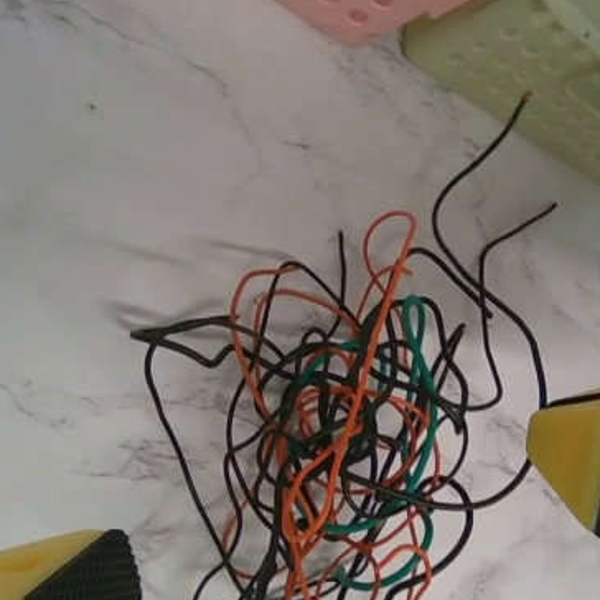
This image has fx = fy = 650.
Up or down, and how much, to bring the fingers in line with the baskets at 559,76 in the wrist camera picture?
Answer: Estimate: 48 mm up.
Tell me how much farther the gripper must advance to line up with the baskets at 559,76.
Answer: Approximately 241 mm.
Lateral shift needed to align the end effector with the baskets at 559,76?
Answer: Maybe 68 mm right.
